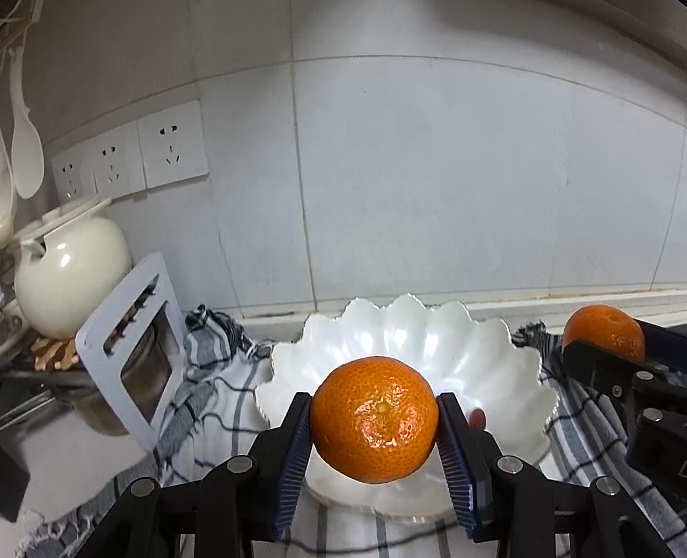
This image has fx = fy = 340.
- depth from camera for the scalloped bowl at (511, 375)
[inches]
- The camera is 13 in from the scalloped bowl at (511, 375).
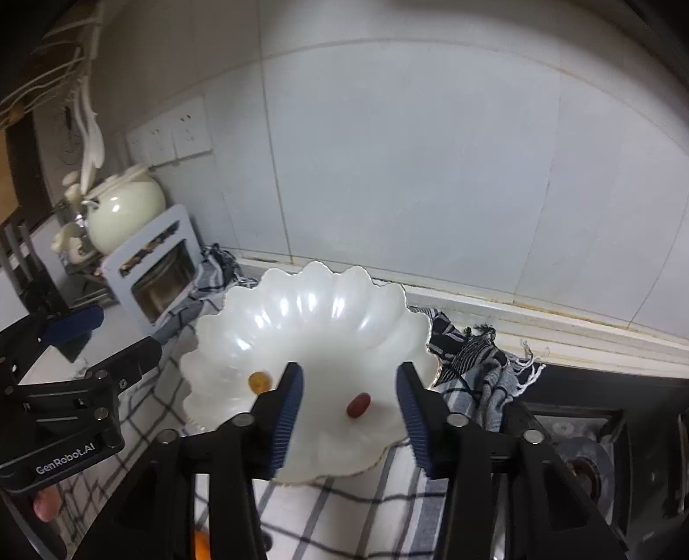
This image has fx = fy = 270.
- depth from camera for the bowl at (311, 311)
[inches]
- The camera is 15 in from the bowl at (311, 311).
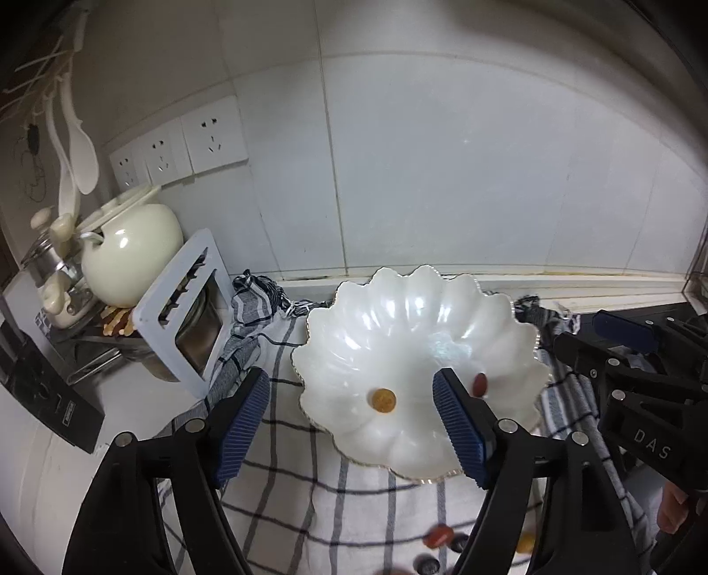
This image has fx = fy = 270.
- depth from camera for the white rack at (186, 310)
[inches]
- The camera is 11 in from the white rack at (186, 310).
